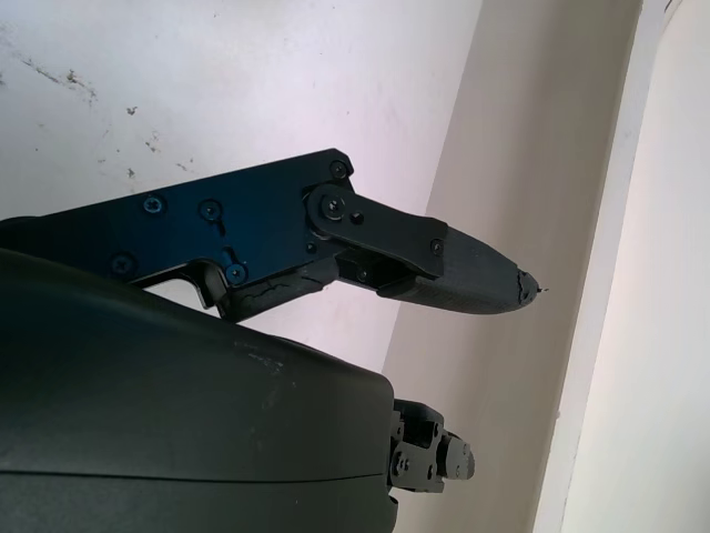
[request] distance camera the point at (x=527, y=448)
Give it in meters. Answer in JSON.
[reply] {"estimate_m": 0.740}
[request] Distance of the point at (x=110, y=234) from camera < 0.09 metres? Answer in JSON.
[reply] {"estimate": true}
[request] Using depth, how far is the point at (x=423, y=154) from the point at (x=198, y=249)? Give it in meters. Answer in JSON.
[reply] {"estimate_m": 0.686}
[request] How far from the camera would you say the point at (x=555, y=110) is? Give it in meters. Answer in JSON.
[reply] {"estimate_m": 0.950}
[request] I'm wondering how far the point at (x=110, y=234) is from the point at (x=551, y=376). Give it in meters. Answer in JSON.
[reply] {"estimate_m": 0.845}
